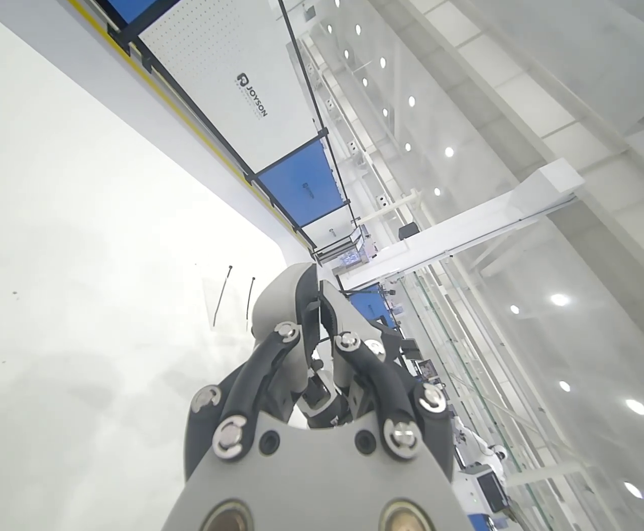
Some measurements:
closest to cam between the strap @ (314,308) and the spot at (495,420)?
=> the strap @ (314,308)
